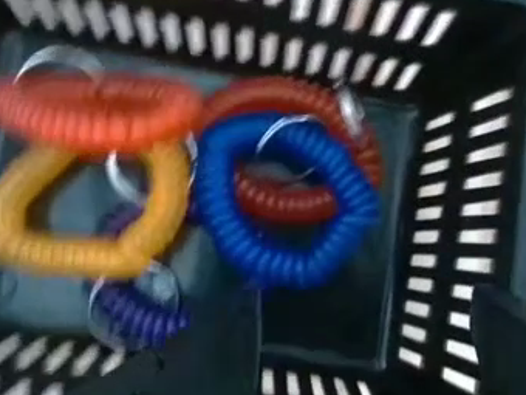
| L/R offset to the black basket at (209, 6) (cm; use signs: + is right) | -3.9 |
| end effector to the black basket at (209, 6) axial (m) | 0.047 |
